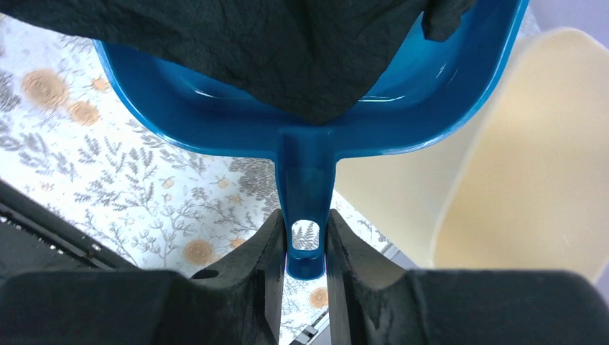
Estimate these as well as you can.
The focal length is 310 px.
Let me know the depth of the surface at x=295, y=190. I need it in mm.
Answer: 117 millimeters
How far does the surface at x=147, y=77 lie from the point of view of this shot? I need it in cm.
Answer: 10 centimeters
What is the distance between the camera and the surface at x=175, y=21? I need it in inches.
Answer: 3 inches
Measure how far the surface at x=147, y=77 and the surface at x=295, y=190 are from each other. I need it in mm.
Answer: 63 millimeters
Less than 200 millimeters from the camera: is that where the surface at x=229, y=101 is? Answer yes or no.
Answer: yes
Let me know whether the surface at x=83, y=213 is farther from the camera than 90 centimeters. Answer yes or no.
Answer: no
